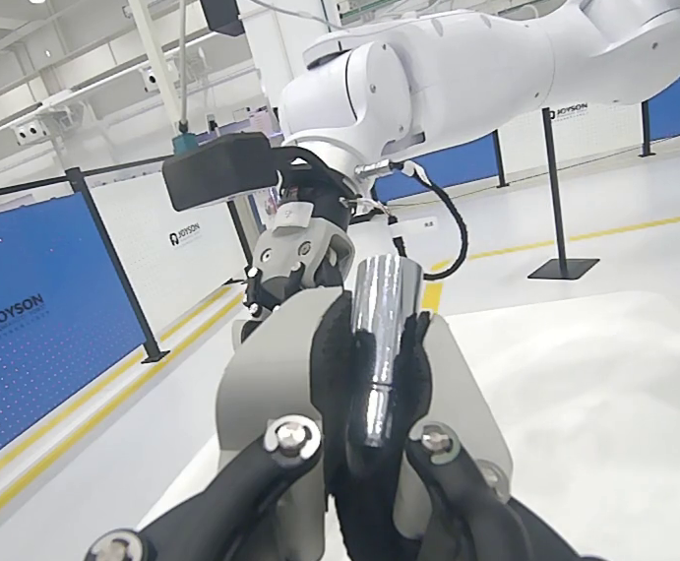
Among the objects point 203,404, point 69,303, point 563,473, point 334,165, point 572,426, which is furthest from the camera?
point 69,303

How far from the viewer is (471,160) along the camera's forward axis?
16.913 feet

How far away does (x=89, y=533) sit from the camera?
1.45m

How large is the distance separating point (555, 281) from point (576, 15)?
218.9cm

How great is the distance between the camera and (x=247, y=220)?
168.36 inches

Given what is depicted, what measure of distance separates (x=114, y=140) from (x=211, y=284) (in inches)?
111.41

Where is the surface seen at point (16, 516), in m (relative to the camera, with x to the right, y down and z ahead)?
(-1.248, 0.899, 1.675)

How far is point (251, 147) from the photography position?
0.27 metres

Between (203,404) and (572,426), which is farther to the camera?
(203,404)

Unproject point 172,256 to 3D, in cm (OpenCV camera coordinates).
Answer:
(-118.5, -16.9, 335.4)

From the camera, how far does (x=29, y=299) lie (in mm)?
2243

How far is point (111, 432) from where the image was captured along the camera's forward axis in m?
2.14

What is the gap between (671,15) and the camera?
0.41 metres

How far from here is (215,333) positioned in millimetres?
3160

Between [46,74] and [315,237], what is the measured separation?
672.1 centimetres

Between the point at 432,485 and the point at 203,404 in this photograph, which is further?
the point at 203,404

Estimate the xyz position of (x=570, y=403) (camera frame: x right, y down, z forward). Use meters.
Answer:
(0.244, 0.129, 0.484)

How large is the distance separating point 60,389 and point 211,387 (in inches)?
30.49

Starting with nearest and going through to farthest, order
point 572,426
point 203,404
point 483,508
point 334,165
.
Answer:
point 483,508
point 334,165
point 572,426
point 203,404

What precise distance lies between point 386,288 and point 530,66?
38.6 centimetres

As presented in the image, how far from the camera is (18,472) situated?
1966 millimetres

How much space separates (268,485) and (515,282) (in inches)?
105.39

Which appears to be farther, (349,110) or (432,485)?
(349,110)
